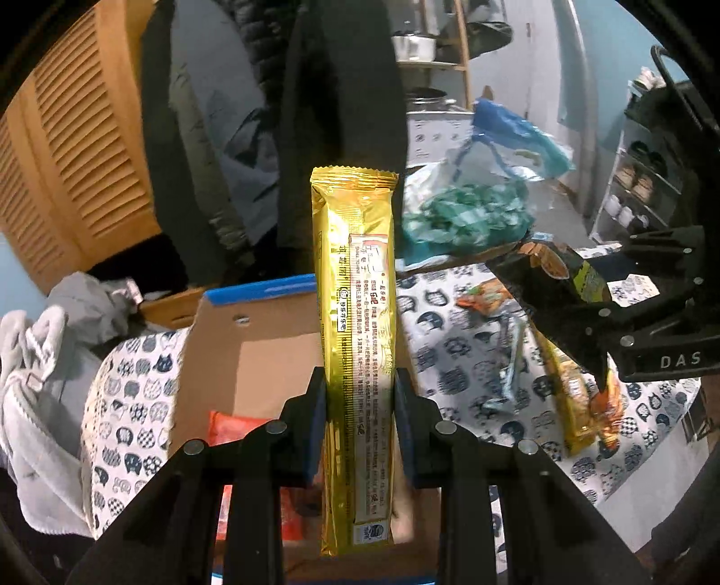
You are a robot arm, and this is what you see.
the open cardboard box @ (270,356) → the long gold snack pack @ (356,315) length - 11 in.
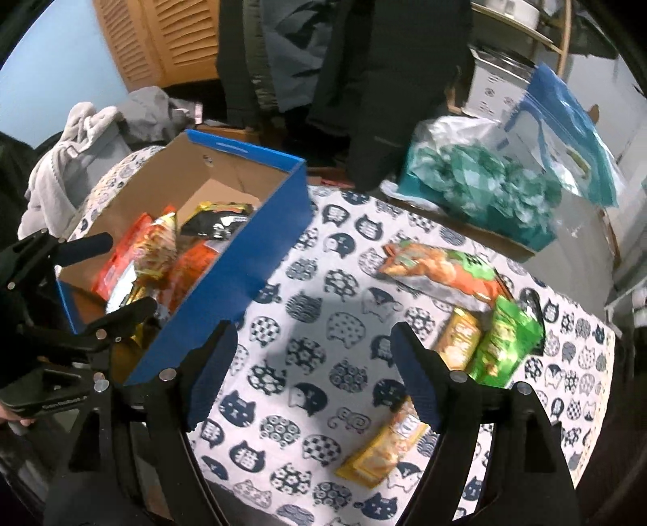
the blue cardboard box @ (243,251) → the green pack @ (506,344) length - 11 in.
